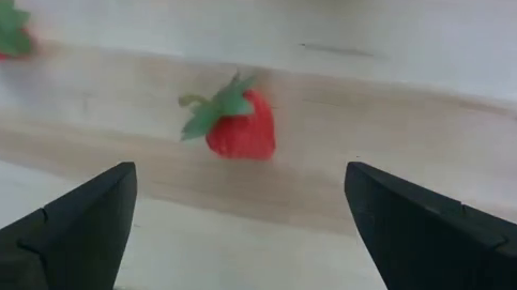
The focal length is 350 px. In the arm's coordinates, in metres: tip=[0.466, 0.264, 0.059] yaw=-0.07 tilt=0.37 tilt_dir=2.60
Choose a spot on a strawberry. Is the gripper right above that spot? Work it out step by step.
Strawberry: at (240, 124)
Spot straight below the gripper: (281, 135)
Error right in the picture ≈ -0.013 m
Error up in the picture ≈ 0.010 m
Picture right, in the arm's axes = (cos(yaw), sin(yaw)) = (cos(-0.07), sin(-0.07)) = (0.998, -0.070)
Picture up, in the arm's axes = (-sin(yaw), cos(yaw)) = (0.070, 0.998)
Move = error right · picture right + error up · picture up = -0.013 · (0.998, -0.070) + 0.010 · (0.070, 0.998) = (-0.012, 0.011) m
Target = tip + move = (0.466, 0.264) + (-0.012, 0.011) = (0.454, 0.275) m
Distance to move = √((-0.012)² + 0.011²) = 0.016 m
Lined up (within 0.02 m)? 0.016 < 0.02, so yes
